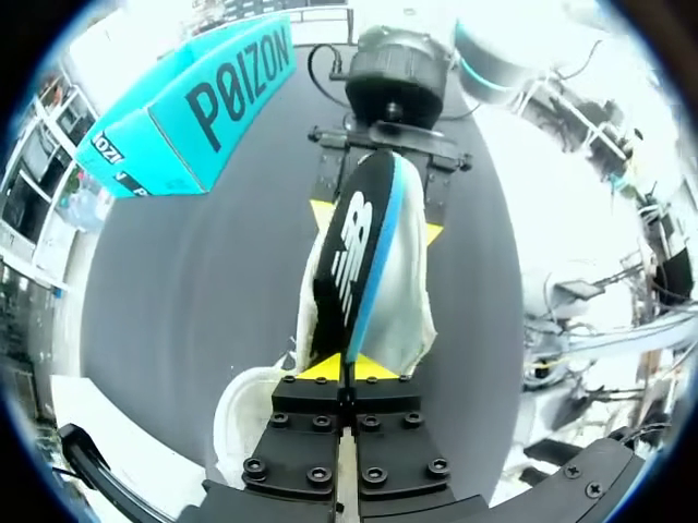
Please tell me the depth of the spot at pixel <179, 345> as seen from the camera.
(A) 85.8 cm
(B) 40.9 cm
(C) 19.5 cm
(C) 19.5 cm
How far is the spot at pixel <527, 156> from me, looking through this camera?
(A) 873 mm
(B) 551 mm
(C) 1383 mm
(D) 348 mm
(C) 1383 mm
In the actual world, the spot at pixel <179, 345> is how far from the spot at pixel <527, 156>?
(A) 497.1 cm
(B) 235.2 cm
(B) 235.2 cm
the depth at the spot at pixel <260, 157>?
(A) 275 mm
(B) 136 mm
(A) 275 mm
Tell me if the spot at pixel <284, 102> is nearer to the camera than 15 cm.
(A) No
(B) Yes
(A) No
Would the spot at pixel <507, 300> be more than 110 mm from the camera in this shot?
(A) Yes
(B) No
(A) Yes
